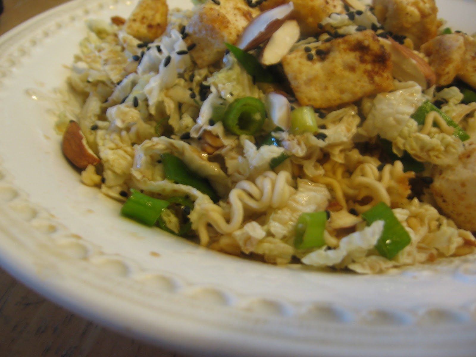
[INFO] camera-to-browned tofu cube at (339, 70) distance: 13.2 cm
[INFO] farther item, the sliced almond at (409, 65) vs the green onion slice at (389, 232): the sliced almond
[INFO] pixel (108, 303) z-depth: 9.0 cm
